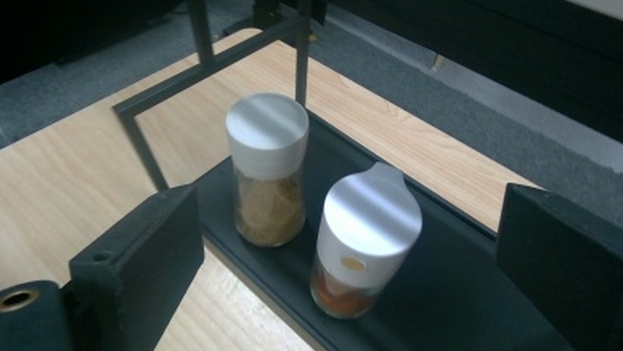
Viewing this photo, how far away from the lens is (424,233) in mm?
386

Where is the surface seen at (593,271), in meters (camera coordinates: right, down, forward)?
(0.056, 0.019, 0.068)

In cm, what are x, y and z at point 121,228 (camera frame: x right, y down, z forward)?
(-3.9, 1.1, 7.2)

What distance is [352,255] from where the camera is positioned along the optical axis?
23.7cm

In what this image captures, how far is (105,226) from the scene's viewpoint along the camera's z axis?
391mm

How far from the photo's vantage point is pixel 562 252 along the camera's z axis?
7.5cm

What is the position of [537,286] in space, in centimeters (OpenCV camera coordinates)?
(5.5, 2.7, 8.4)

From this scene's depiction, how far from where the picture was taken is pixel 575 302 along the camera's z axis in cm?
7.2

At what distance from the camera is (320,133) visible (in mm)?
477

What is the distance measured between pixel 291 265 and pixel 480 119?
1603 mm

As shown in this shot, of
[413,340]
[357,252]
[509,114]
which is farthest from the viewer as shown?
[509,114]

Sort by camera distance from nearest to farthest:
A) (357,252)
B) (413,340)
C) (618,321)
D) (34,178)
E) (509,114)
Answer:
1. (618,321)
2. (357,252)
3. (413,340)
4. (34,178)
5. (509,114)

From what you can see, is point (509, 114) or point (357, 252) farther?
point (509, 114)

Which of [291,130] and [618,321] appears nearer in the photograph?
[618,321]

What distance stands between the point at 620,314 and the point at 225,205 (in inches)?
14.64

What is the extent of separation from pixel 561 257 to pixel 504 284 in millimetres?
327

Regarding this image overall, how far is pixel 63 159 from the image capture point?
0.45 meters

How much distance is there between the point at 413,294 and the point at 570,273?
0.956 ft

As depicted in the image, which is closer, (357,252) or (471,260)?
(357,252)

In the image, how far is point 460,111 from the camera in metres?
1.70

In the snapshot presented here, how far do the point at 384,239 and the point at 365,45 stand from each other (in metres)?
1.95

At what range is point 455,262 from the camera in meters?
0.37

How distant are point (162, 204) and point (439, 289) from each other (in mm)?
330
